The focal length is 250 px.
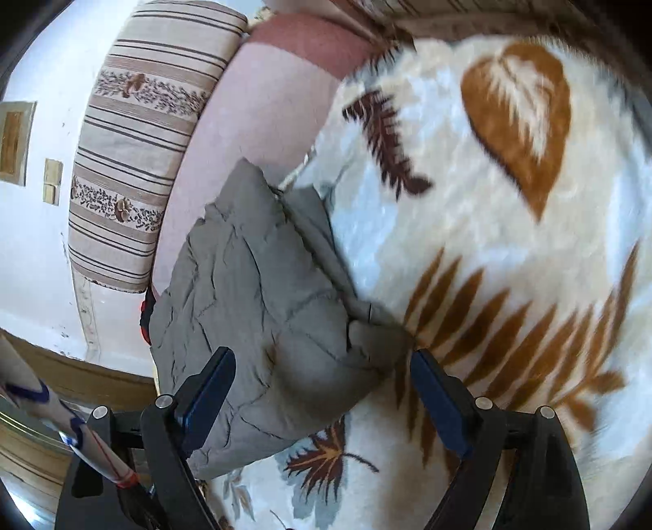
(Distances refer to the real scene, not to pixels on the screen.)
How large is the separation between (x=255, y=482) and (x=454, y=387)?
0.332 metres

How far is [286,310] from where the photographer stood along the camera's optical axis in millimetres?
176

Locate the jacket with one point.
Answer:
(261,294)

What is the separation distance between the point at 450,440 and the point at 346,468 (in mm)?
141

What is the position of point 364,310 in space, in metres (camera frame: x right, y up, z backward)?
(0.029, -0.019, -0.169)

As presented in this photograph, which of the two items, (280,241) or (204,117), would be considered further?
(204,117)

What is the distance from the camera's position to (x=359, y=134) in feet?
0.798

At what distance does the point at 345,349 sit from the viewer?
14.5 cm

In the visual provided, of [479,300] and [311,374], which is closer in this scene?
[479,300]

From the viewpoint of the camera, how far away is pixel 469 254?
128 mm

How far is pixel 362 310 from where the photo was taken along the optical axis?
0.168 metres

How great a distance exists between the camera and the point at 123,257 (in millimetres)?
493

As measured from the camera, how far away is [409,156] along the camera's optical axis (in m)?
0.177

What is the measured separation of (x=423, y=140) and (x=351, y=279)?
133 mm

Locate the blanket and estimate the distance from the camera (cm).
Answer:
(509, 244), 10.9 cm

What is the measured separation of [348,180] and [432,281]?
0.145 m

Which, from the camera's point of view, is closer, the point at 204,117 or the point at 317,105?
the point at 317,105

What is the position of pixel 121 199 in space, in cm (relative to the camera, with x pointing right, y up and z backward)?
(-45.6, 18.8, -41.1)

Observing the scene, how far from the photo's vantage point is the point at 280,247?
0.641 feet
